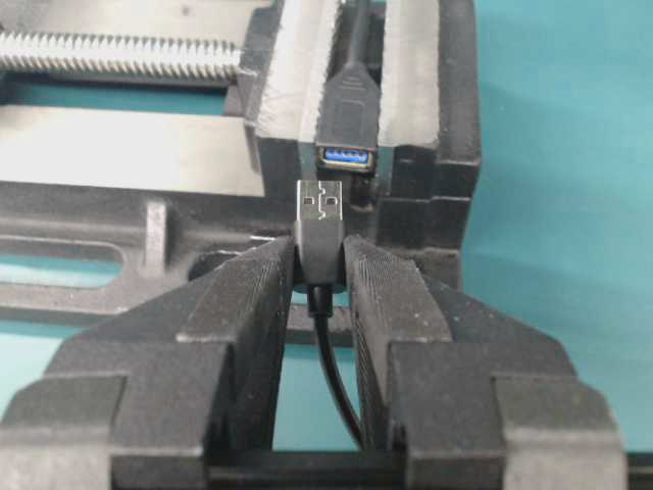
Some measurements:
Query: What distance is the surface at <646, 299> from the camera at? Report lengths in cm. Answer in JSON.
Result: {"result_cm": 22.0}
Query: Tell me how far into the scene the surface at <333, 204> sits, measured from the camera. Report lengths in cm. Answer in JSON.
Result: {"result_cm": 16.8}
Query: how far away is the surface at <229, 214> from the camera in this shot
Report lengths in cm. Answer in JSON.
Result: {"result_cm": 21.9}
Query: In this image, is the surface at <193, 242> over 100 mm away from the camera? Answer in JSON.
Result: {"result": true}
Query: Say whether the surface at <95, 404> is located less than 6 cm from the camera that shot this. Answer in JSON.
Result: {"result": false}
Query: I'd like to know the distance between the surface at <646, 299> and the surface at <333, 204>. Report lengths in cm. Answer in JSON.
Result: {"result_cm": 12.1}
